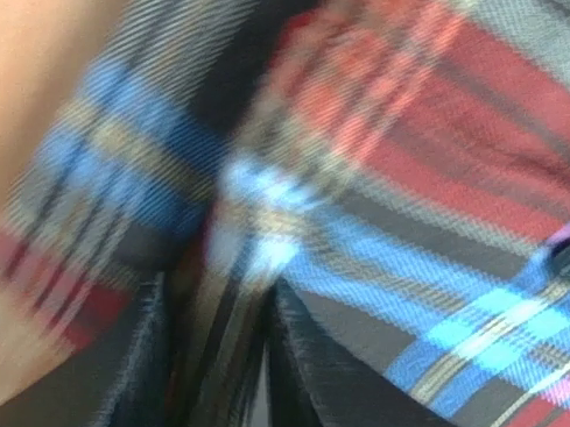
Can you measure the spot at pixel <177, 115> to the spot at pixel <92, 329>? Use millimeters. A rough figure will do. Reply in plain English.
Answer:
approx 51 mm
closest to cam between the spot at pixel <557, 127> and the spot at pixel <322, 393>? Reply in plain English.
Answer:
The spot at pixel <322, 393>, I think.
What distance separates the spot at pixel <92, 329> from the camera? Use millimeters. A rough figure will do. Reply in plain English.
Answer:
The spot at pixel <92, 329> sits about 162 mm away.
Find the depth of the spot at pixel <177, 115>. Use millimeters. A rough figure will do. Reply in plain English.
Answer:
It's about 147 mm away.
The spot at pixel <7, 353> is less than 67 mm from camera, true? Reply YES or NO.
Answer:
NO
What depth would a depth sensor at the camera report for the spot at pixel <241, 411>? Use millimeters. A rough figure will do. Reply in plain English.
Answer:
Somewhere near 146 mm.
Find the depth of the spot at pixel <217, 64>. Use millimeters. A rough figure will do. Reply in plain English.
Answer:
I'd say 146 mm.
